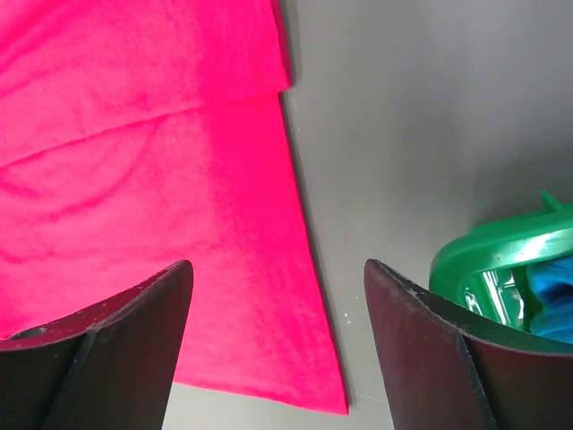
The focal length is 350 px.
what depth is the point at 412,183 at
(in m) 0.181 m.
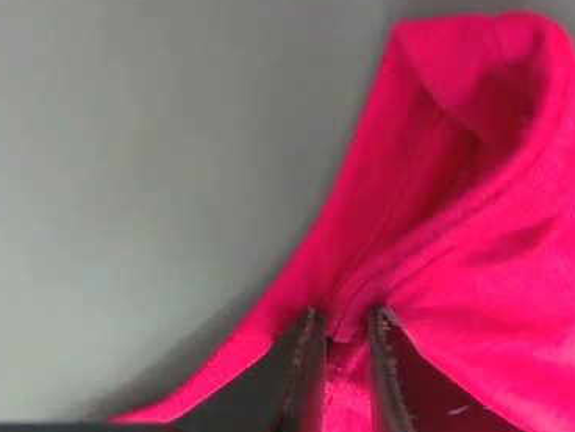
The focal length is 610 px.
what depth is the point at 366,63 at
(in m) 0.126 m.
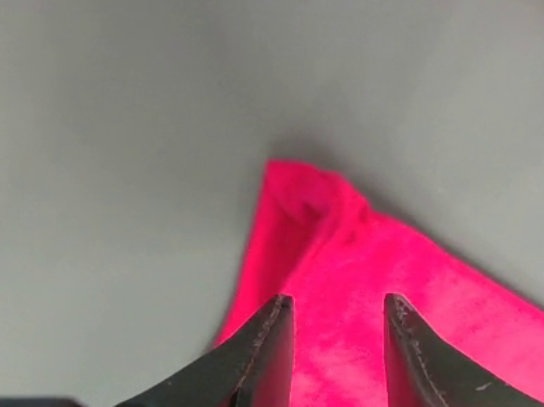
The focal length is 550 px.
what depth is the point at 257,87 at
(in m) 0.156 m.
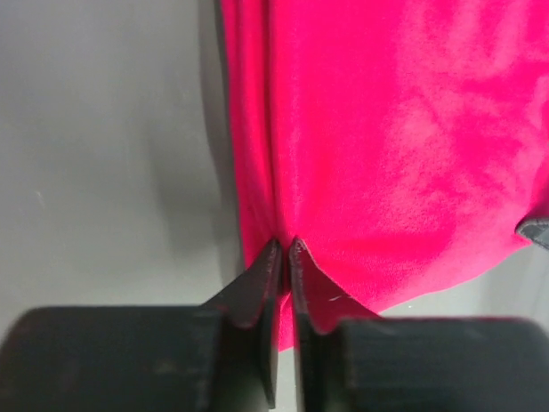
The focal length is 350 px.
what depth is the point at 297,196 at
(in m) 0.145 m.
